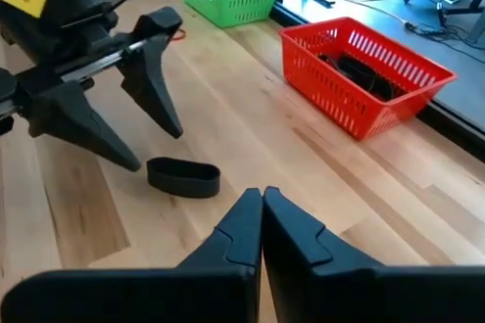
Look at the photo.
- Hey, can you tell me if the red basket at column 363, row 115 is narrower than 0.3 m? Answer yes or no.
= yes
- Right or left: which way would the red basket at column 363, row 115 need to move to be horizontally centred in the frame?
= left
